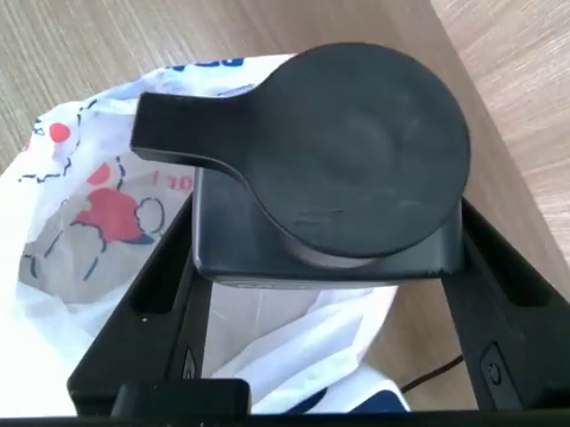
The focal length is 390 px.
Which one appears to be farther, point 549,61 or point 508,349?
point 549,61

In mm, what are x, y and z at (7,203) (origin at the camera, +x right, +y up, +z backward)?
(-130, 5, -181)

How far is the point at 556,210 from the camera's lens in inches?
15.12

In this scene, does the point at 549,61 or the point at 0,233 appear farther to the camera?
the point at 549,61

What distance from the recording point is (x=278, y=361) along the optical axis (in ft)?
0.92

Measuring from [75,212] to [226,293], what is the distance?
12.6 cm

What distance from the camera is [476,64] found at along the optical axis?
0.39 meters

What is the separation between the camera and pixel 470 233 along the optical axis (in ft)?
0.32

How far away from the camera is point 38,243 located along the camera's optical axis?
0.27 metres

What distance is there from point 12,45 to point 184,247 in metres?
0.29

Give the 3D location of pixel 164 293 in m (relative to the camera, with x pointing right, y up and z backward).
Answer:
(-0.027, -0.018, -0.087)

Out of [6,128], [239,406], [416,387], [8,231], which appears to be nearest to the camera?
[239,406]

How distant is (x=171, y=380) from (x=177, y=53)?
1.001 feet

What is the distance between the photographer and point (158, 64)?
1.033ft

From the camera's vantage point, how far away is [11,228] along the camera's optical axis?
16.8 cm

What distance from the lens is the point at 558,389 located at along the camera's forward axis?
0.210 ft

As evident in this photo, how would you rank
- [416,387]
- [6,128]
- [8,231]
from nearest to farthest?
[8,231] < [6,128] < [416,387]

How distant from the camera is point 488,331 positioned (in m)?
0.08

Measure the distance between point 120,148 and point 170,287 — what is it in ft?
0.63

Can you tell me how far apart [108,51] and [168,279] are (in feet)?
0.93

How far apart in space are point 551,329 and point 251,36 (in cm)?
33.1

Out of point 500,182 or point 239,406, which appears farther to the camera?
point 500,182

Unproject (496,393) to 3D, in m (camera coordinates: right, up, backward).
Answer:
(0.044, -0.037, -0.080)
